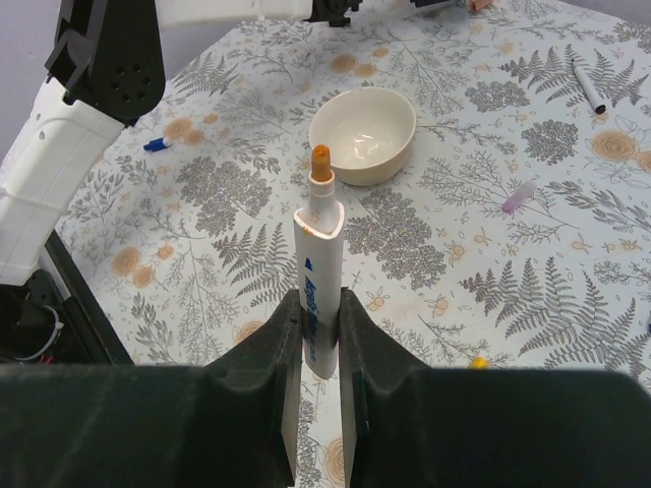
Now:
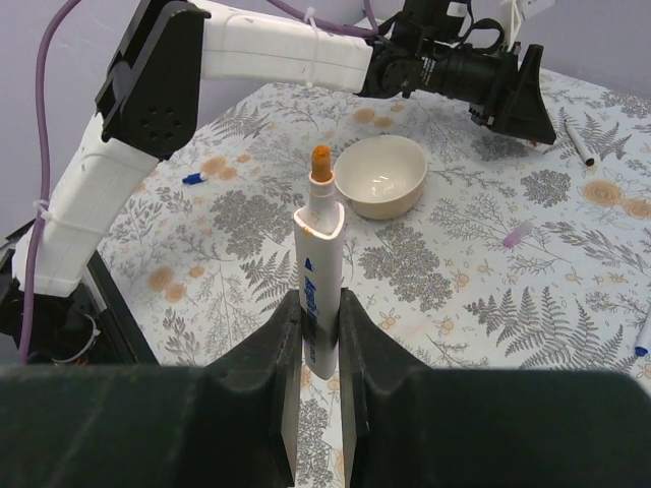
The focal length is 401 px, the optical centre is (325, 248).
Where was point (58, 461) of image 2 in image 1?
on the gripper
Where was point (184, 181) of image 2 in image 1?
[146, 148]
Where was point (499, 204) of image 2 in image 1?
[498, 163]
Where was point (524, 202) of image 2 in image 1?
[525, 160]
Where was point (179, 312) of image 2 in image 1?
[148, 298]
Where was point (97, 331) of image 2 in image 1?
[60, 324]
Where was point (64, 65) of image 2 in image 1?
out of view
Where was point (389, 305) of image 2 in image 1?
[376, 283]
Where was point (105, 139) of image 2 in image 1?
moved
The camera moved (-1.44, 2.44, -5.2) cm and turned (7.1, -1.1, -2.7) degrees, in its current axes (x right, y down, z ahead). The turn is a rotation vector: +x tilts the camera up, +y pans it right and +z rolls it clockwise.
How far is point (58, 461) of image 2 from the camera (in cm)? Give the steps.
Match in image 1: it moves with the camera, so can't triangulate
Estimated depth: about 3.0 cm
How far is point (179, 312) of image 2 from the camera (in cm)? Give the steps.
Match in image 1: (148, 298)
Lens distortion: small
Corrected for the turn = (148, 298) rotated by (-7.1, 1.1, 2.7) degrees = (150, 340)
Parallax in x = 150 - 179 = -29 px
Pixels from centre = 150 - 325 = -175 px
Depth = (focal length * move right - pixels from centre * move ahead) / parallax = (401 * (-1.44) - (-175) * (-5.2)) / (-29) = (-577.44 - 910) / (-29) = -1487.44 / (-29) = 51.3 cm
